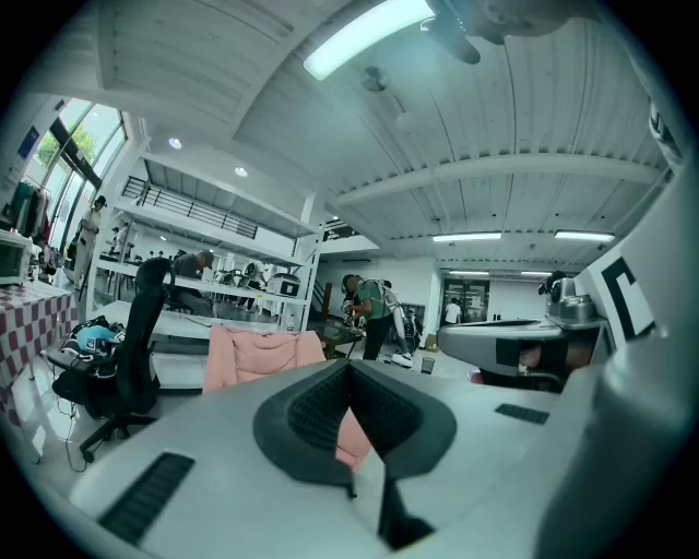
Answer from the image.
Give me the range from the camera to the pink armchair at pixel 260,356.

approximately 0.79 metres

Give me the range from the camera to the surface at 217,378.

approximately 0.53 metres

Give me the range from the camera to the surface at 489,186.

approximately 1.74 metres

Give me the range from the camera to the surface at 496,258.

approximately 3.84 metres

Give me the range from the camera to the surface at 343,138.

approximately 1.60 metres

Give me the range from the camera to the surface at 358,245.

approximately 5.03 metres

Estimate how far from the lens the surface at 486,251 is.

approximately 3.66 metres

Please estimate how far the pink armchair at pixel 260,356 lies from the surface at 350,134.

approximately 2.27 metres

